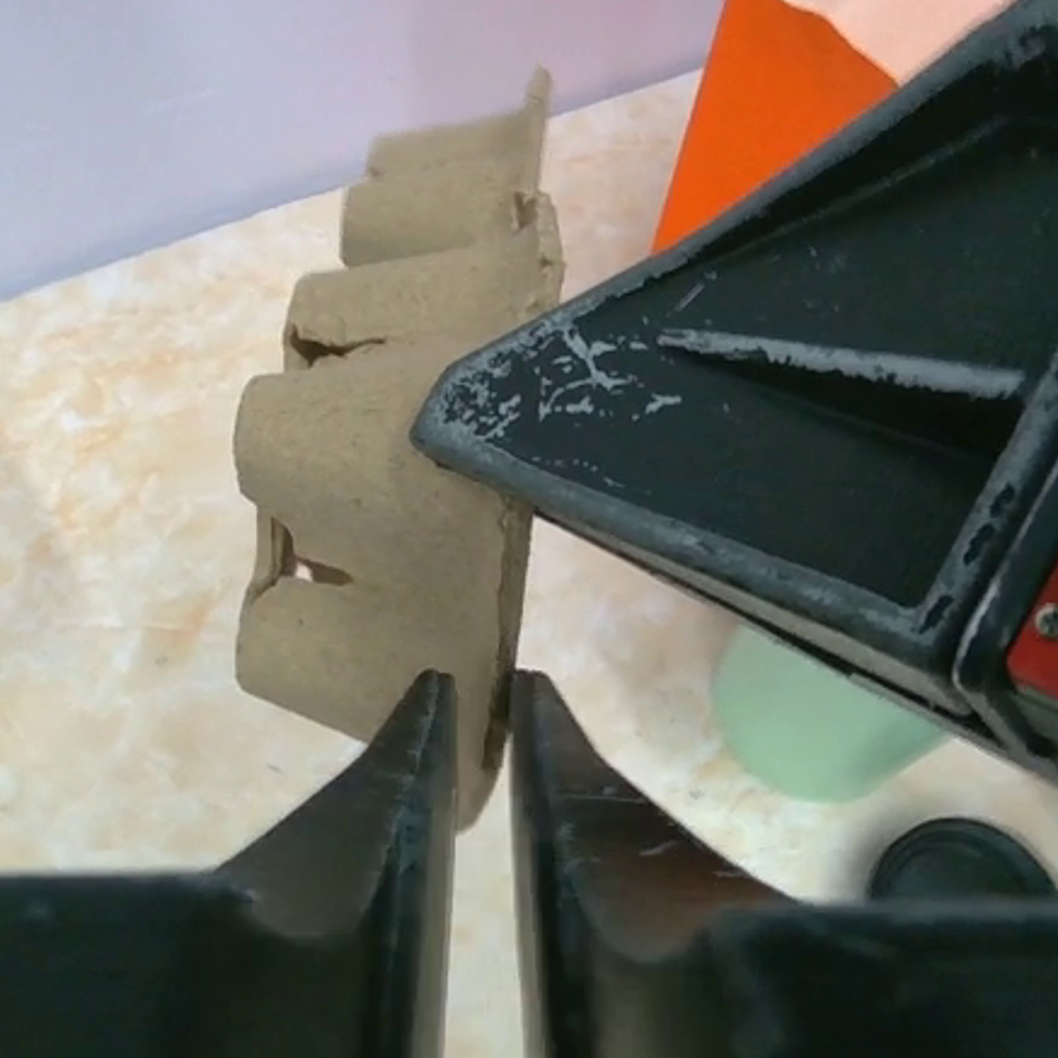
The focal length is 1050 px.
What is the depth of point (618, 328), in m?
0.124
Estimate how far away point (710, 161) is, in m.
0.479
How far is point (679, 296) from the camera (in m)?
0.120
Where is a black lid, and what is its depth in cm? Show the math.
Location: (952, 860)
Edges: (879, 859), (1034, 857)
Span in the image = sqrt((1034 - 879)**2 + (859 - 857)**2) = 155 px
Physical span ~ 7.1 cm
Depth = focal length * physical span / span in the image = 1050 * 7.1 / 155 = 48.1 cm
